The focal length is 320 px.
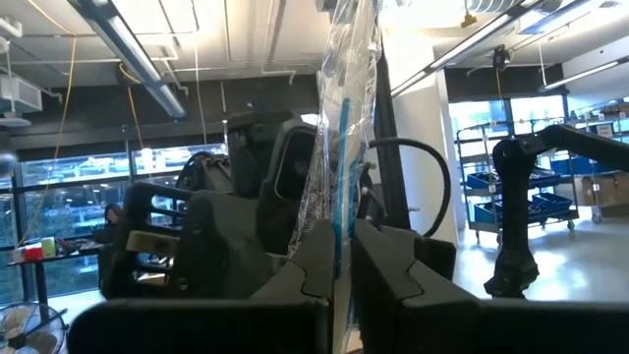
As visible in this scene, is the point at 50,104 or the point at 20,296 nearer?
the point at 20,296

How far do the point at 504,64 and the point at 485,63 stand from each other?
0.944ft

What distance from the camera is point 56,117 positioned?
407.8cm

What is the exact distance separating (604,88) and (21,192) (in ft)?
27.11

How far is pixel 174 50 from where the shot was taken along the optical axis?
3.81 m

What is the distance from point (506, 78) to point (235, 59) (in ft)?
13.97

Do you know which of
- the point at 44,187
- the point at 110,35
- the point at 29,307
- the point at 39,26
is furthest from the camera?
the point at 44,187

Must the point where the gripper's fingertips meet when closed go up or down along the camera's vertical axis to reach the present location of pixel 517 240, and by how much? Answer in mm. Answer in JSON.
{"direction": "down", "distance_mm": 108}

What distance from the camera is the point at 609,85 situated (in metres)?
4.71

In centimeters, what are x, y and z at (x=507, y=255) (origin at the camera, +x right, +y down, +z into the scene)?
(40.8, 16.0, 67.4)

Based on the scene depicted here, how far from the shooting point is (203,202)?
149mm

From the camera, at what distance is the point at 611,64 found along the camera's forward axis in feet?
15.31

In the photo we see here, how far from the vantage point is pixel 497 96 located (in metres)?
5.06

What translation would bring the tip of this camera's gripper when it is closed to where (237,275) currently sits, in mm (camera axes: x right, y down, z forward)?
(-44, 22, 27)

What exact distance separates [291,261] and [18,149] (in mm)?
5436

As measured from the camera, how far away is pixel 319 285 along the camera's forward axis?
6.2 cm

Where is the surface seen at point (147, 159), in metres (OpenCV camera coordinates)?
(-2.276, -0.273, 4.273)

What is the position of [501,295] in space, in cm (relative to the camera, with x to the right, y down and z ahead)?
(39.7, 24.8, 67.6)

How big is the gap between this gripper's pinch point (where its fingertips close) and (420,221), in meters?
4.29

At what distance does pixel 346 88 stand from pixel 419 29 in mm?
4104

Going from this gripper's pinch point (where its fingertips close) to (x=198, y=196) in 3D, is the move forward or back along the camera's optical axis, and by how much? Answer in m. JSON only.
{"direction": "forward", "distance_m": 0.041}

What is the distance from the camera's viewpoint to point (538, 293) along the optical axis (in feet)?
9.12

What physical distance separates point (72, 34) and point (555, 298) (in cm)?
530.1

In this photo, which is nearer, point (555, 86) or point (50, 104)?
point (50, 104)

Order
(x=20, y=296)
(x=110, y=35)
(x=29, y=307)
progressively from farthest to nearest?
(x=20, y=296) → (x=29, y=307) → (x=110, y=35)

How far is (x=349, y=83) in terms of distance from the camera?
111 mm

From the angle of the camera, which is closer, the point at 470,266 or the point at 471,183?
the point at 470,266
